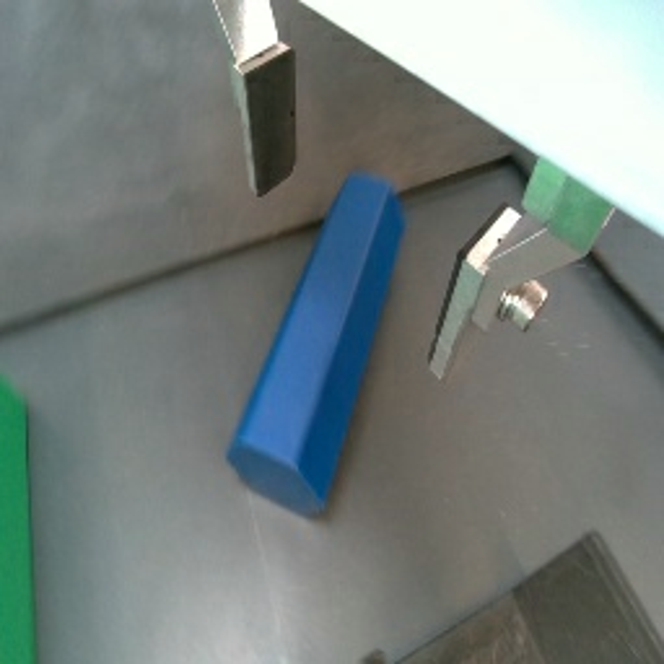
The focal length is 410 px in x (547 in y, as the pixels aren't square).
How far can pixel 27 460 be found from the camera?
0.218 m

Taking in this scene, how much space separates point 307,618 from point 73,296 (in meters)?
0.208

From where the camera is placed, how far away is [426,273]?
27.5cm

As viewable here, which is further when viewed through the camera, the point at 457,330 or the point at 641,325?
the point at 641,325

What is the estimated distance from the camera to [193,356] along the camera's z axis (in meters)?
0.248

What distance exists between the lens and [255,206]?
0.919 ft

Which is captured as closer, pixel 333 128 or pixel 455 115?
pixel 333 128

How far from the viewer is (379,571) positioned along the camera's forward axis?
0.189 metres

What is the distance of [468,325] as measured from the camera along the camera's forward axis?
0.118 meters

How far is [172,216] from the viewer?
10.58 inches

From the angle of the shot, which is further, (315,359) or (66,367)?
(66,367)

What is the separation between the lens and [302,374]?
186mm

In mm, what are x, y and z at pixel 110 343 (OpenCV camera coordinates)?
(-134, 4, 254)

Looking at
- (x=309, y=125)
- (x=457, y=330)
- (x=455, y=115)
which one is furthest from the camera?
(x=455, y=115)

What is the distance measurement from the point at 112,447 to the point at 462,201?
10.56 inches

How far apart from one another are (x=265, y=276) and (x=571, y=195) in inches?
8.31

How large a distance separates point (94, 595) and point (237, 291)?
0.489ft

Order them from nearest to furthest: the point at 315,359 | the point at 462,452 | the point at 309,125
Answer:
the point at 315,359
the point at 462,452
the point at 309,125

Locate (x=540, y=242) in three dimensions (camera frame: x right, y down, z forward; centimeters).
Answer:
(5.1, -1.6, 9.6)

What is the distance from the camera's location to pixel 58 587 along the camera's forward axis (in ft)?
0.618

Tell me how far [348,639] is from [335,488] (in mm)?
52

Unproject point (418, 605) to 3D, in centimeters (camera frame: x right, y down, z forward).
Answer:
(4.3, 9.2, 18.2)

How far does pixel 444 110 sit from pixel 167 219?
0.209 m
